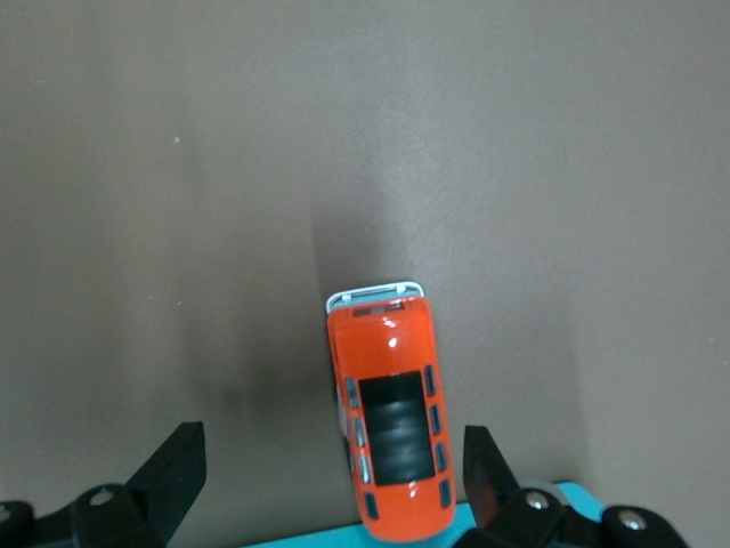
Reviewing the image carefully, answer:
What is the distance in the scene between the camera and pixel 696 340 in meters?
0.248

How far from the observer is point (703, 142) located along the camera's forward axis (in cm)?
23.7

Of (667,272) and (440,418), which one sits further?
(667,272)

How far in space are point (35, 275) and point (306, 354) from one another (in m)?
0.149

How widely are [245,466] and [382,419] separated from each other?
0.104m

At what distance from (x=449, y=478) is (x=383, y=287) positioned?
98 mm

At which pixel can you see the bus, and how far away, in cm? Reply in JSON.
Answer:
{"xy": [391, 428], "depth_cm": 19.1}

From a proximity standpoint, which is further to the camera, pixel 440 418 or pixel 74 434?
pixel 74 434

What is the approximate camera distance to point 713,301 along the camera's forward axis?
24.6 cm

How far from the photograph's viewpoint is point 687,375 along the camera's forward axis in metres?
0.250

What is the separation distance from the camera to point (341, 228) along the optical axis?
0.771ft

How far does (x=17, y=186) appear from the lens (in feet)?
0.743

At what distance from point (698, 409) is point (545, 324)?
0.346 ft

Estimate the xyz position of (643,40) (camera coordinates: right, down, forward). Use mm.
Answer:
(145, -124, 230)

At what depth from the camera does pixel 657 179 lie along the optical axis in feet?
0.780

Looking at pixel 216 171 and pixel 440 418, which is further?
pixel 216 171

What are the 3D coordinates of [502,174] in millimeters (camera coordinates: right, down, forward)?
(72, -54, 235)

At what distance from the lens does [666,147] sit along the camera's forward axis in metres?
0.236
